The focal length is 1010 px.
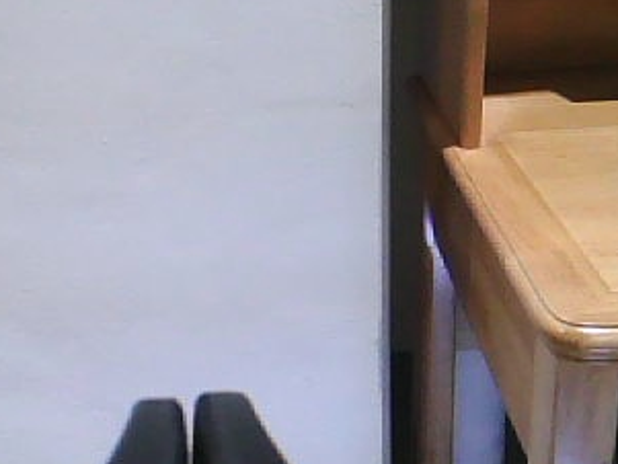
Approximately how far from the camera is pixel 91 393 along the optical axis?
3.014 ft

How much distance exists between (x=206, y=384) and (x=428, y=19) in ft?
1.25

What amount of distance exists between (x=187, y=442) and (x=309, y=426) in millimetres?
849

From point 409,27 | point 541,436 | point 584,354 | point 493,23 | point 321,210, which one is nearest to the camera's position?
point 584,354

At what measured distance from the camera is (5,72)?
793mm

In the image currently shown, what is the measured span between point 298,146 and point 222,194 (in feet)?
0.24

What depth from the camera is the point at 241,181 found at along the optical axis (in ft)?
2.77

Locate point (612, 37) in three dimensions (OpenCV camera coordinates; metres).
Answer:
(0.292, -0.189, 1.038)

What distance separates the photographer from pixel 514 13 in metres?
1.02

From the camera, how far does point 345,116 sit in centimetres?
82.4

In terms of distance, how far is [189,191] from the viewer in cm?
84.4

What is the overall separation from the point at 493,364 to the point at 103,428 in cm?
38.0

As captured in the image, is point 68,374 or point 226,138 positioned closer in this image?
point 226,138

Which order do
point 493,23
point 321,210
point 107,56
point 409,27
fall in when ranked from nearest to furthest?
point 107,56 → point 321,210 → point 409,27 → point 493,23

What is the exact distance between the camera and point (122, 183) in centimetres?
83.7

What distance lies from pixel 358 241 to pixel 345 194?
1.75 inches

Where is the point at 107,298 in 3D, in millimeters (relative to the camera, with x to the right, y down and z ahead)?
(-175, 59, 880)

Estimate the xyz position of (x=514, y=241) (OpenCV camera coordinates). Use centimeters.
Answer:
(13.2, 0.6, 68.5)

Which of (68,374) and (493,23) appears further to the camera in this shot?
(493,23)

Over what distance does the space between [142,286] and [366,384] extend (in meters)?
0.22

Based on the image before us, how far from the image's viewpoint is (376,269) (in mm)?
880

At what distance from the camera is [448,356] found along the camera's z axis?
113.0cm

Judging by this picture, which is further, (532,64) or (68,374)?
(532,64)
